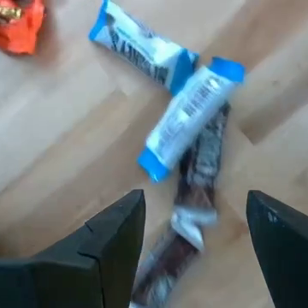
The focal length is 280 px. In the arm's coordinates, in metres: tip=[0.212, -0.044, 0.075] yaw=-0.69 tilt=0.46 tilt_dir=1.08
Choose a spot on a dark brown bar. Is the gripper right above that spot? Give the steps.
Dark brown bar: at (198, 175)
Going straight down, the gripper lands at: (201, 195)
Offset right in the image ≈ -0.002 m
Offset up in the image ≈ 0.014 m
Image right, in the arm's axes = (cos(yaw), sin(yaw)) = (cos(-0.69), sin(-0.69)) = (0.771, -0.637)
Image up, in the arm's axes = (-sin(yaw), cos(yaw)) = (0.637, 0.771)
Move = offset right × image right + offset up × image up = -0.002 × (0.771, -0.637) + 0.014 × (0.637, 0.771) = (0.007, 0.012) m
New position = tip + move = (0.212, -0.044) + (0.007, 0.012) = (0.219, -0.032) m
Distance to move = √(0.007² + 0.012²) = 0.014 m
Lined up (within 0.02 m)? 0.014 < 0.02, so yes
